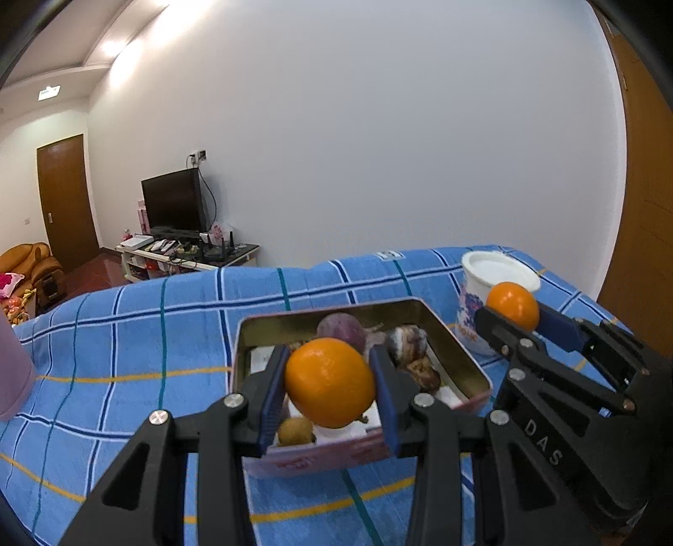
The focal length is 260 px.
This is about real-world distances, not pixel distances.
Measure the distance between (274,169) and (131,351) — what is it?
128.6 cm

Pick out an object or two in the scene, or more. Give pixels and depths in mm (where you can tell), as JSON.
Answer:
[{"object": "open metal tin", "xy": [459, 345], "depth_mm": 211}, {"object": "small yellow fruit", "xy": [295, 431], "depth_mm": 165}, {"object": "wooden door", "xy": [648, 210]}]

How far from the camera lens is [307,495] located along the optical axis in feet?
0.453

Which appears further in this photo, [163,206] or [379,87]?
[163,206]

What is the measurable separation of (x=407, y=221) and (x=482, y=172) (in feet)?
1.432

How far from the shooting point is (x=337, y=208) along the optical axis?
1.261 m

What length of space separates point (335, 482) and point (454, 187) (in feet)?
3.816

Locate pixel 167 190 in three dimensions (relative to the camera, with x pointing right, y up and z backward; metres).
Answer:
(-1.168, 0.700, -1.496)

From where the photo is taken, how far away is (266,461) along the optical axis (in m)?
0.131

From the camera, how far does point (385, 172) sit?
1087mm

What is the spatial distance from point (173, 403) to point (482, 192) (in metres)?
1.235

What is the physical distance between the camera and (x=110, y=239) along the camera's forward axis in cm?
260.9

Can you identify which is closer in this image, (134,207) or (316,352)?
(316,352)

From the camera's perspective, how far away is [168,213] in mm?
1594

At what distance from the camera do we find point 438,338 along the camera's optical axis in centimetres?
25.0

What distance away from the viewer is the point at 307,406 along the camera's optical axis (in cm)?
9.2

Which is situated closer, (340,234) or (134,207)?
(340,234)

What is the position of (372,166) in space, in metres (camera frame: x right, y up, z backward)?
(0.200, 0.570, -1.098)
